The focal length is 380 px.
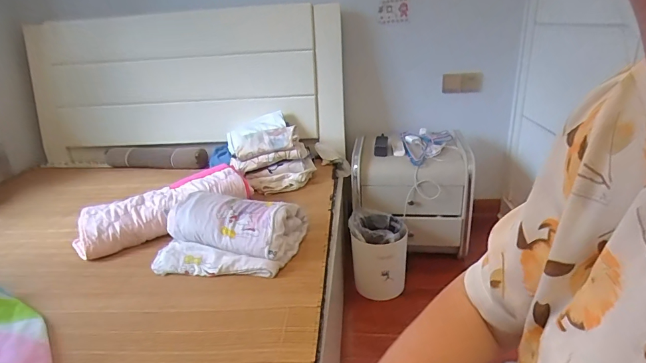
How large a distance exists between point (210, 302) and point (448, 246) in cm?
103.6

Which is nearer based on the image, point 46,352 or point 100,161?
point 46,352

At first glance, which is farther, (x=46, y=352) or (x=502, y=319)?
(x=46, y=352)

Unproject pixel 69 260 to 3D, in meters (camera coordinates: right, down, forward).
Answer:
(-0.739, 0.229, 1.106)

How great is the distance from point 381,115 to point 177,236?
43.85 inches

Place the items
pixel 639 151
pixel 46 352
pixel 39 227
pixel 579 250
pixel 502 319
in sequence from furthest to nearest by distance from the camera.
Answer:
pixel 39 227, pixel 46 352, pixel 502 319, pixel 579 250, pixel 639 151

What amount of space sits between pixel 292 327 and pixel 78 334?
47.1 cm

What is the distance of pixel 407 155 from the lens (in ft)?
5.381

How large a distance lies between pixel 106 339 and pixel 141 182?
1.012 meters

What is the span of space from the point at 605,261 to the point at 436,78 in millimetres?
1703

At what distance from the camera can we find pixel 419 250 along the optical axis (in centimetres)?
159.6

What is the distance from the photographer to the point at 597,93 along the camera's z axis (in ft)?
0.877

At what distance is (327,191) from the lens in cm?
142.3

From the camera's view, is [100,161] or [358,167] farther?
[100,161]

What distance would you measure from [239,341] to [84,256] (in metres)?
0.627

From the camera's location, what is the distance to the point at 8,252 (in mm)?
1172

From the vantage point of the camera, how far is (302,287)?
0.891 metres

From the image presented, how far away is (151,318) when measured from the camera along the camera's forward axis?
2.802 ft

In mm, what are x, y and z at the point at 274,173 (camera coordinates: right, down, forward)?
(-188, -32, 1484)

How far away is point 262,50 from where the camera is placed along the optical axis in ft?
5.673

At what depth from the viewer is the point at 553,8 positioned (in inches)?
61.82

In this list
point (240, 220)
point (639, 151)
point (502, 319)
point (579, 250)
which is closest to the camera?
point (639, 151)

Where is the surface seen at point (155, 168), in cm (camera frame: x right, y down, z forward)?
(-76.8, -5.9, 173.7)
